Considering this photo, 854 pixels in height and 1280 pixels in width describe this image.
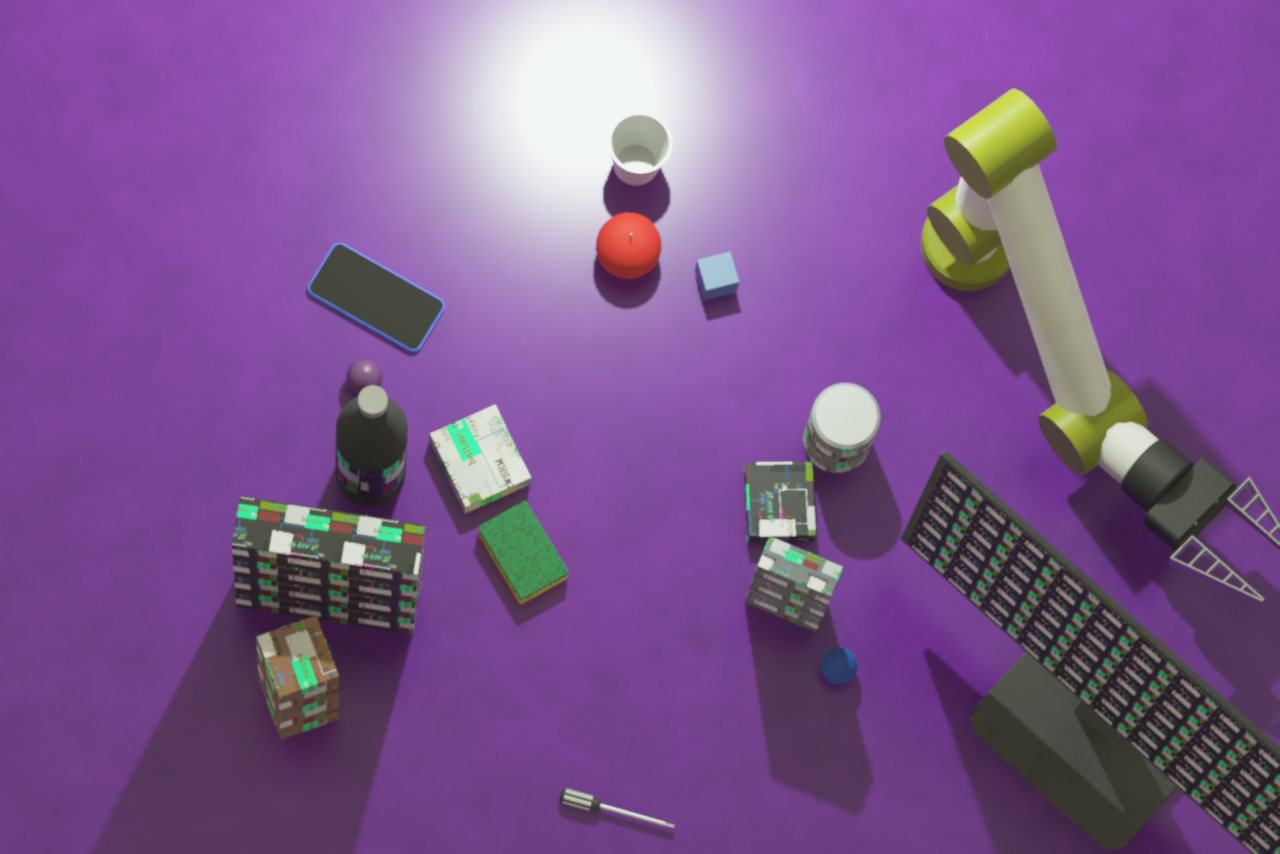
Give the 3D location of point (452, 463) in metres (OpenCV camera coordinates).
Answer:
(-0.204, 0.040, 5.282)

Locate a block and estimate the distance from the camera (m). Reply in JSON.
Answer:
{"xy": [716, 275], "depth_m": 5.346}

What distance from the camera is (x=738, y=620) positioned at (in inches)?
208.10

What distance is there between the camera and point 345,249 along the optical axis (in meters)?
5.360

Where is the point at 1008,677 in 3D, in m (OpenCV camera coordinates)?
(0.400, 0.272, 5.277)

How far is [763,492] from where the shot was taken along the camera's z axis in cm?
529.8

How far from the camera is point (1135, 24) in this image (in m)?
5.495

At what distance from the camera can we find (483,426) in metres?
5.295

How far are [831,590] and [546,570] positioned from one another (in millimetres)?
331

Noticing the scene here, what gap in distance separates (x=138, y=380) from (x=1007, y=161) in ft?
3.249

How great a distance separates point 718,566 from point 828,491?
0.488 ft

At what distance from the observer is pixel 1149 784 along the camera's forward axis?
5256 millimetres

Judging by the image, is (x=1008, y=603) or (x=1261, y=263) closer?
(x=1008, y=603)

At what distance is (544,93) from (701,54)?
18.3cm

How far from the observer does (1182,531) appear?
5199 millimetres

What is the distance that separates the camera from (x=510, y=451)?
5290 mm
